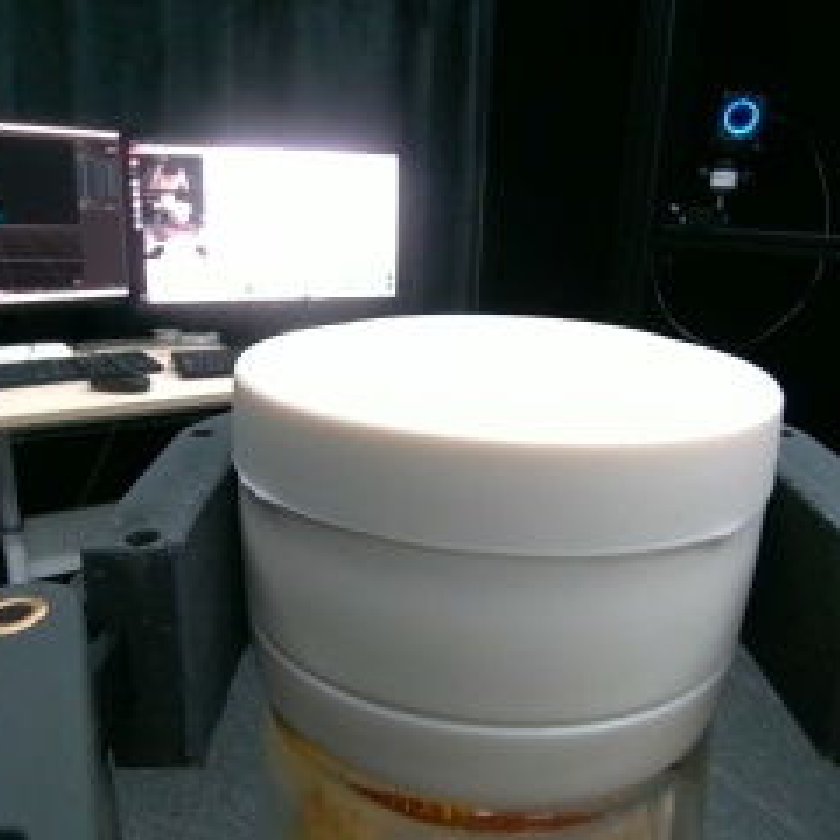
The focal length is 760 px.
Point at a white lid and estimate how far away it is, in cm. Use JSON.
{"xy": [467, 432], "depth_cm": 6.3}
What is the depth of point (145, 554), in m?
0.071
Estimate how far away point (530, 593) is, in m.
0.065
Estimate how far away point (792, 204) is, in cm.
120.8
